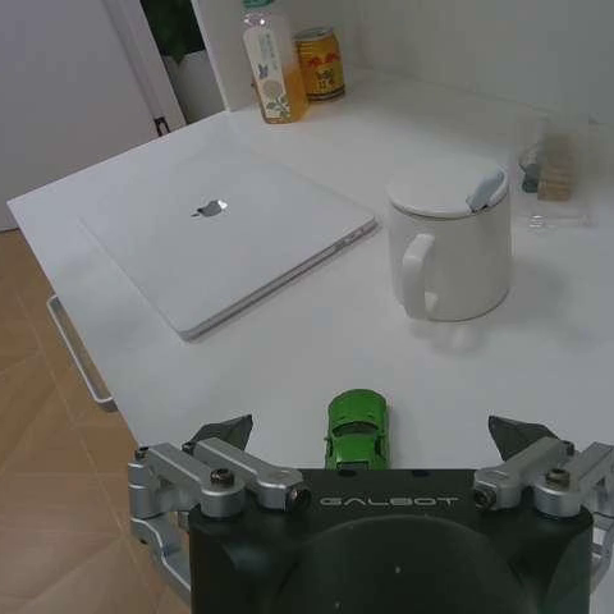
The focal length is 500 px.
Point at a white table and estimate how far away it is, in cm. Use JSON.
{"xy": [609, 371], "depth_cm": 32.7}
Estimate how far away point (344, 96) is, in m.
0.756
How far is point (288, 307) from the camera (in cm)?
42.1
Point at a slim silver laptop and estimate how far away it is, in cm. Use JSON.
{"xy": [228, 236], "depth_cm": 49.5}
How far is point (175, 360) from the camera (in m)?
0.396
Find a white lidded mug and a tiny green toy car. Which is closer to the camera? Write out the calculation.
White lidded mug: at (449, 250), depth ≈ 33.6 cm
Tiny green toy car: at (356, 431), depth ≈ 29.9 cm
Comparison: 29.9 < 33.6
Closer to the camera: tiny green toy car
